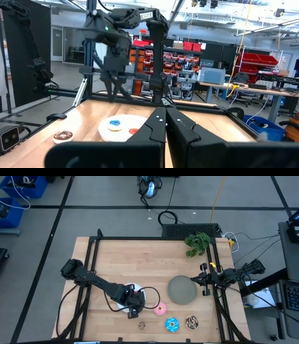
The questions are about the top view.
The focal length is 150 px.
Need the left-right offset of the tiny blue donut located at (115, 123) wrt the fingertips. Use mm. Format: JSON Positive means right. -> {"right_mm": -131}
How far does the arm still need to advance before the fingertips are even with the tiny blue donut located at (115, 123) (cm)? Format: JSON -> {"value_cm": 33.6}
